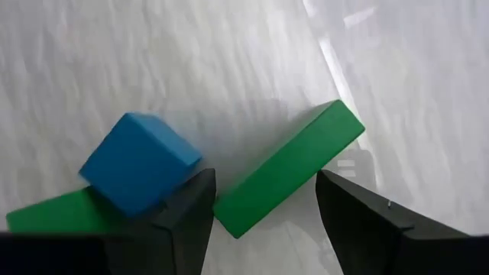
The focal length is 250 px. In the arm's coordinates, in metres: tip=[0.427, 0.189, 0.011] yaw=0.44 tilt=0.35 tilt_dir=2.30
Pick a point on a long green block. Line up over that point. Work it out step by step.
Long green block: pixel (290, 165)
Going straight down, the gripper lands at: (268, 180)
Gap right in the picture ≈ 0.008 m
Gap up in the picture ≈ 0.010 m
Picture right, in the arm's axes = (cos(yaw), sin(yaw)) = (cos(0.44), sin(0.44)) = (0.905, 0.426)
Picture up, in the arm's axes = (-sin(yaw), cos(yaw)) = (-0.426, 0.905)
Move = gap right × picture right + gap up × picture up = 0.008 × (0.905, 0.426) + 0.010 × (-0.426, 0.905) = (0.003, 0.012) m
Target = tip + move = (0.427, 0.189) + (0.003, 0.012) = (0.430, 0.201) m
Distance to move = √(0.003² + 0.012²) = 0.012 m
Lined up to begin with (within 0.02 m)? 0.012 < 0.02, so yes
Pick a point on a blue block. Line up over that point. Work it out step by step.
Blue block: pixel (137, 160)
Going straight down, the gripper lands at: (268, 180)
Gap right in the picture ≈ -0.047 m
Gap up in the picture ≈ 0.011 m
Picture right, in the arm's axes = (cos(yaw), sin(yaw)) = (cos(0.44), sin(0.44)) = (0.905, 0.426)
Picture up, in the arm's axes = (-sin(yaw), cos(yaw)) = (-0.426, 0.905)
Move = gap right × picture right + gap up × picture up = -0.047 × (0.905, 0.426) + 0.011 × (-0.426, 0.905) = (-0.047, -0.010) m
Target = tip + move = (0.427, 0.189) + (-0.047, -0.010) = (0.380, 0.179) m
Distance to move = √((-0.047)² + (-0.010)²) = 0.048 m
Lined up to begin with (within 0.02 m)? 0.048 ≥ 0.02, so no
